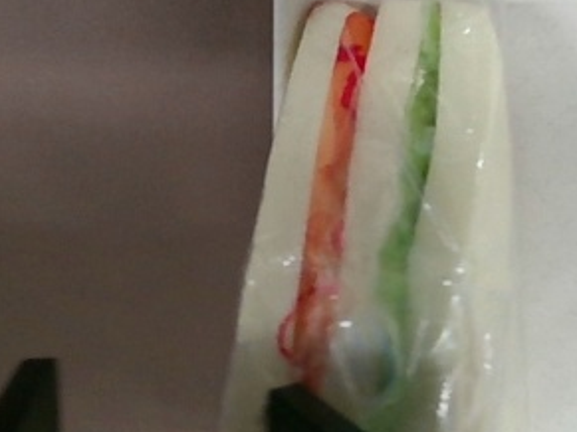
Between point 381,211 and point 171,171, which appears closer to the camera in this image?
point 381,211

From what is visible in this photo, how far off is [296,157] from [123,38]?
0.263 feet

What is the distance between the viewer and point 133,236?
0.798ft

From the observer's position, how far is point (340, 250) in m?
0.153

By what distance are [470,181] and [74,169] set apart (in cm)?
13.4

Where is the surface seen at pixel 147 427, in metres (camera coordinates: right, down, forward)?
(-0.049, 0.073, 0.276)

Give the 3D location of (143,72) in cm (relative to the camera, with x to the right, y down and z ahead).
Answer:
(-4.2, -4.2, 21.8)

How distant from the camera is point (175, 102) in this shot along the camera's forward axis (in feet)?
0.720

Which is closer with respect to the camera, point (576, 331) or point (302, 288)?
point (302, 288)

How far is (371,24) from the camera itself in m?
0.179

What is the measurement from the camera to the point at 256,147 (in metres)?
0.220

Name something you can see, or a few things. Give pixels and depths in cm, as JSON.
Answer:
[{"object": "sandwich", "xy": [391, 185], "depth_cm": 15.3}]

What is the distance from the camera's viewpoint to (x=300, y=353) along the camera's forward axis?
0.151 m

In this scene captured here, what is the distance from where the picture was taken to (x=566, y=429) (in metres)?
0.237

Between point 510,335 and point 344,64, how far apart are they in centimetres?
10.2

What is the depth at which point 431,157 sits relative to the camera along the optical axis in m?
0.155

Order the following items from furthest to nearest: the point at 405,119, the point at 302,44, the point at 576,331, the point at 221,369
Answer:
the point at 221,369
the point at 576,331
the point at 302,44
the point at 405,119

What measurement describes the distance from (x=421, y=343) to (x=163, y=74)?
113mm
